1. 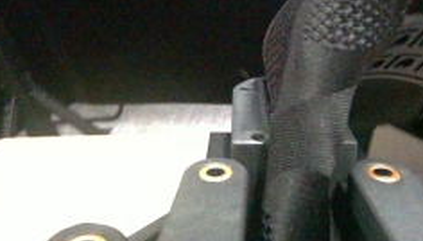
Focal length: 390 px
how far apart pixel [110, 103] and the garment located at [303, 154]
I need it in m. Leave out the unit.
1.59
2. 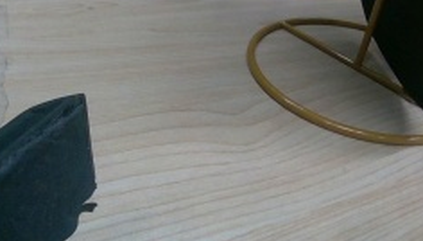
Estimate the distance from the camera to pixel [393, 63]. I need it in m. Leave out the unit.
0.24
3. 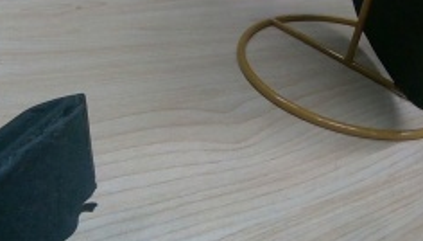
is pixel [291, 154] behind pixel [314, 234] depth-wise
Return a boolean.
True
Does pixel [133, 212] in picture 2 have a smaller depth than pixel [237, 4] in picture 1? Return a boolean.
True
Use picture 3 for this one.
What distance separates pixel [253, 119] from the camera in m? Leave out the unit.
0.22
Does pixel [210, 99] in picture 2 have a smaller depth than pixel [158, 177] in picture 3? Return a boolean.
False
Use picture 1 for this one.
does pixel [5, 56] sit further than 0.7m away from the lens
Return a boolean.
True
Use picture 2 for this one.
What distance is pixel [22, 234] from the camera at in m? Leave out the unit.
0.07
